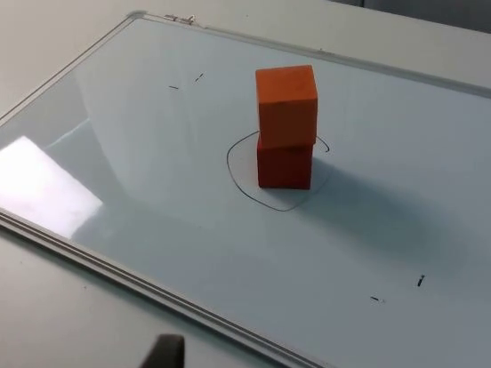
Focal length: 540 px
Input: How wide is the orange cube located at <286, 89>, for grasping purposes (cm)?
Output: 4.8 centimetres
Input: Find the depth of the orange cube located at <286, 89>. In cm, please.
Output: 45.9 centimetres
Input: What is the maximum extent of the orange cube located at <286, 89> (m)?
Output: 0.069 metres
